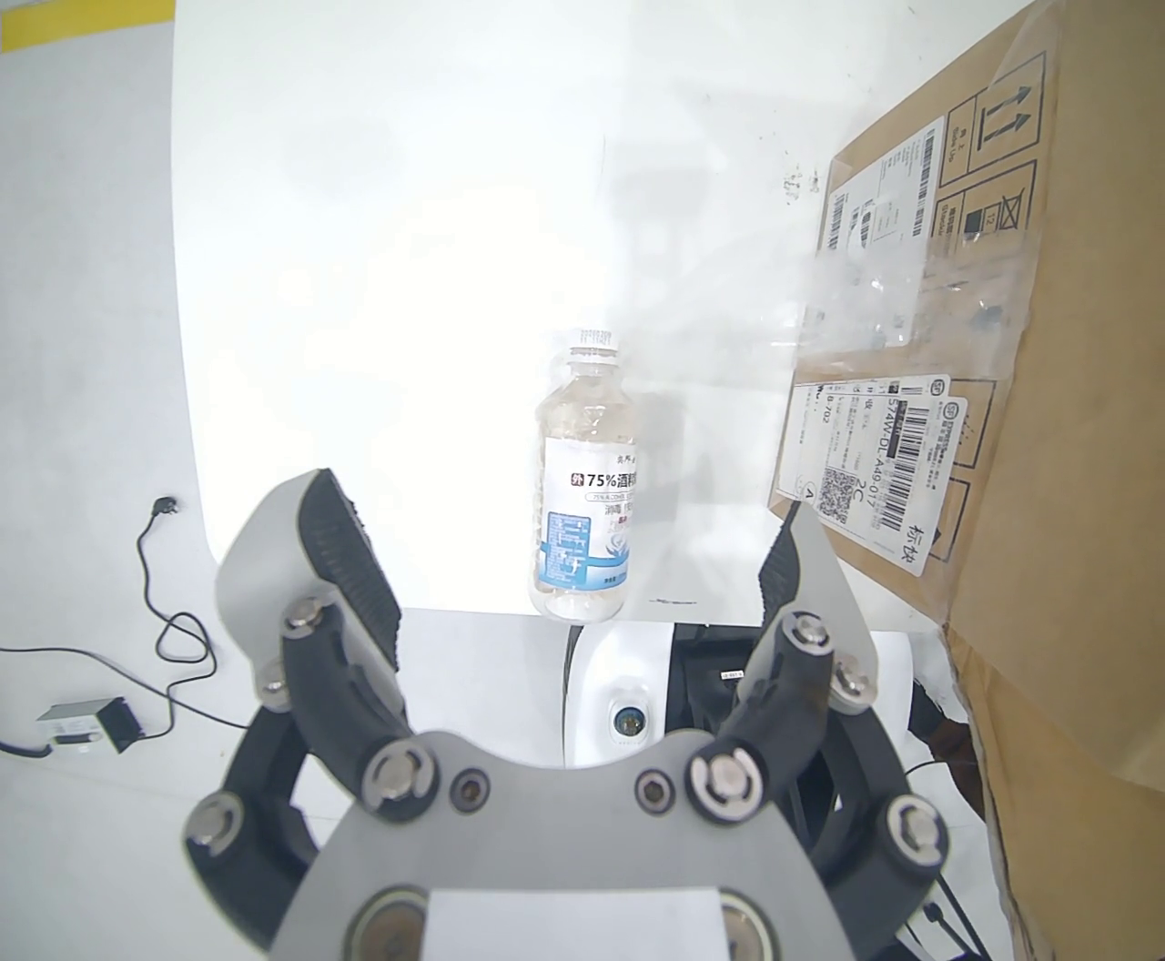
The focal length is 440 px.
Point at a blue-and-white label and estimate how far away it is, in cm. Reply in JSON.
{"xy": [588, 481], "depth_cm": 24.6}
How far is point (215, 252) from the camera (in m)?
0.273
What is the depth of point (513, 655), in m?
1.028
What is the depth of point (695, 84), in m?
0.253
